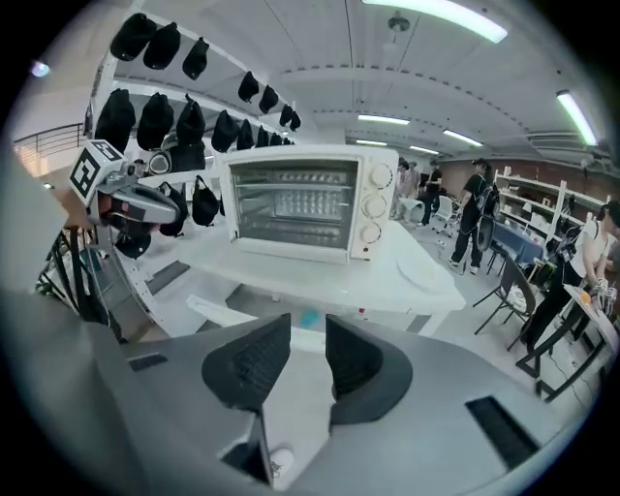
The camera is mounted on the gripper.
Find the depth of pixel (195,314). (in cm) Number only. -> 78.5
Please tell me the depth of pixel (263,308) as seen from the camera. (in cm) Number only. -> 115.6
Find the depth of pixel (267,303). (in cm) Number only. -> 120.2
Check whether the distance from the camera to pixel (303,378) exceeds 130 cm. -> no
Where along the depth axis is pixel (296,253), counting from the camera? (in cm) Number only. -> 38.8
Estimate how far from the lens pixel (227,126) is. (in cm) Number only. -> 64.9
